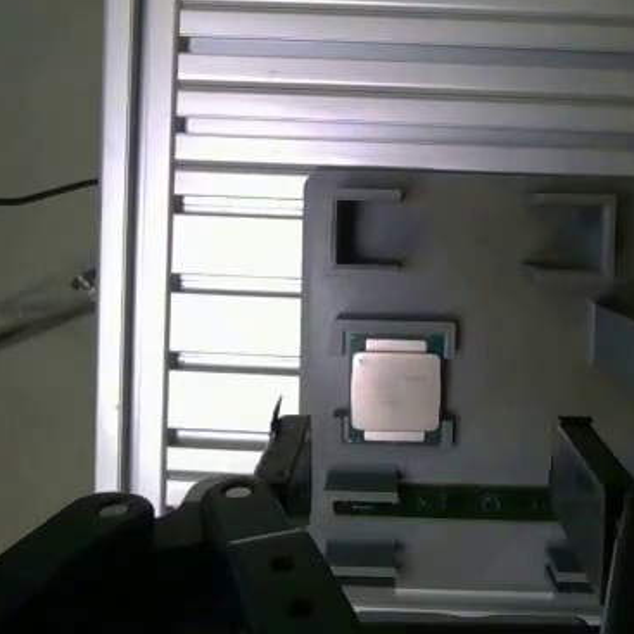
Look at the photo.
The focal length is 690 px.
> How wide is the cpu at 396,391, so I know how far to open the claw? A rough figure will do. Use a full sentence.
For the cpu at 396,391, the width is 0.04 m.
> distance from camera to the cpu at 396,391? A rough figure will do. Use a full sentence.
The estimated depth of the cpu at 396,391 from the camera is 0.32 m.
